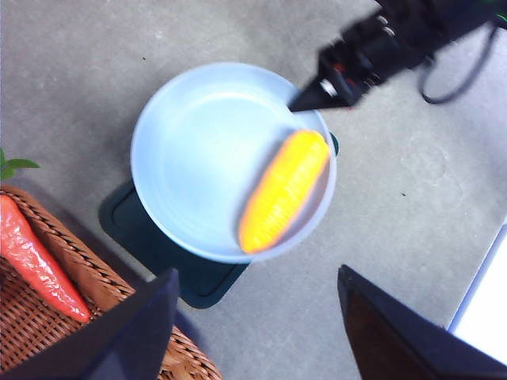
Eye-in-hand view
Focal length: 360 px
The maximum extent of the orange-yellow corn is roughly 150 mm.
From the lens, the wicker basket is about 356 mm away.
Side to side, the width of the orange-yellow corn is about 55 mm.
Looking through the camera, the black rectangular tray is about 397 mm away.
Measured from the camera, the light-blue plate is 400 mm away.
